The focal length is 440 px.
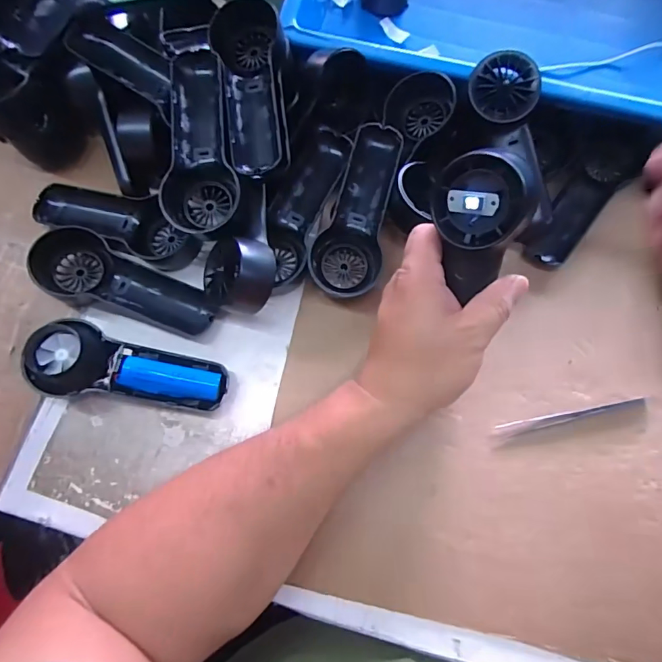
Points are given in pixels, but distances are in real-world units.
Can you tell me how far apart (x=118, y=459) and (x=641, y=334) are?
0.442m

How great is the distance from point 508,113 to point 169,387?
0.345 meters

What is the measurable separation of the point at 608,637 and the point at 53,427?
444 millimetres

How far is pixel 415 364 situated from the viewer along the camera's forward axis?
28.2cm

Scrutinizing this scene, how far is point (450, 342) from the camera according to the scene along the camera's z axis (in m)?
0.280

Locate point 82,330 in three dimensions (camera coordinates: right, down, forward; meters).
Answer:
(-0.192, 0.000, 0.340)

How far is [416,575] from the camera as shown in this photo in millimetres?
324

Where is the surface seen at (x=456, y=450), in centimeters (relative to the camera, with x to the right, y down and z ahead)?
(9.9, 9.5, 34.9)

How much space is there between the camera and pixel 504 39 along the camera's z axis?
1.627 ft

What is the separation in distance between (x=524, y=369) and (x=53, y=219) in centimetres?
43.1

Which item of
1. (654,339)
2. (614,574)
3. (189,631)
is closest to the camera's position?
(189,631)

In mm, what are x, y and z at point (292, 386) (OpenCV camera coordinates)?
(-32, 46, 366)

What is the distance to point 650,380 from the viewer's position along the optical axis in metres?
0.366

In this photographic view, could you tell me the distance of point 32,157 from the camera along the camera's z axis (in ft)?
1.318

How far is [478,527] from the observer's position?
335 millimetres

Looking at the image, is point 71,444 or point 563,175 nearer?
point 71,444

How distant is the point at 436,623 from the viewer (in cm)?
31.8

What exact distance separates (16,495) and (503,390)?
15.43 inches

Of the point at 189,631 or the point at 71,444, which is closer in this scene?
the point at 189,631

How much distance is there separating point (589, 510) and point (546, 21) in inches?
20.18

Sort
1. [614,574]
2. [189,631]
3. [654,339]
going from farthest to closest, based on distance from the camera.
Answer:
[654,339]
[614,574]
[189,631]

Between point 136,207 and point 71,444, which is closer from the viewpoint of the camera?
point 71,444

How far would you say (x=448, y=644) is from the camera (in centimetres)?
31.3
